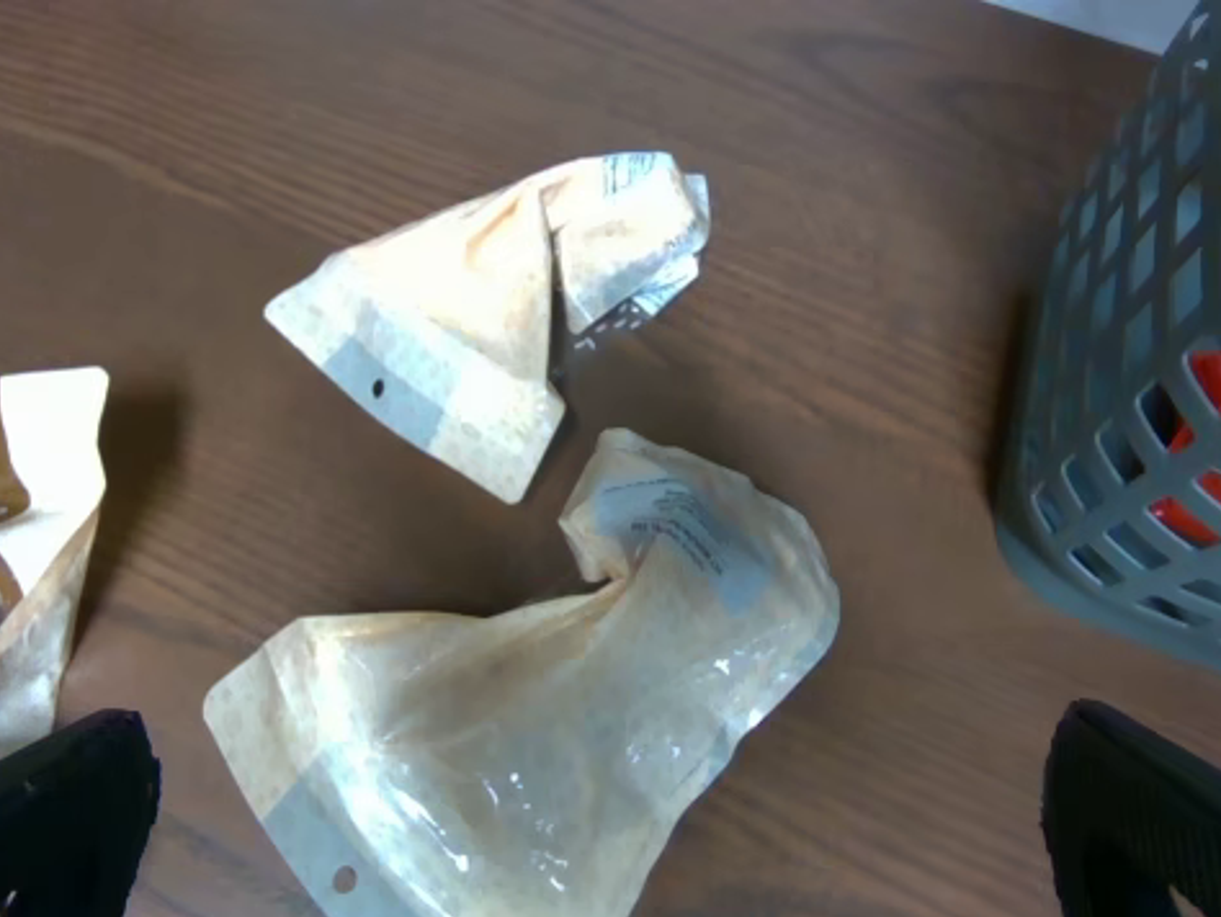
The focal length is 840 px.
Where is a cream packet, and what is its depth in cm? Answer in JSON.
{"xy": [472, 758], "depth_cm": 26.0}
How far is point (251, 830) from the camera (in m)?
0.282
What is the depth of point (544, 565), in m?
0.333
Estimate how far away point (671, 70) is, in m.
0.471
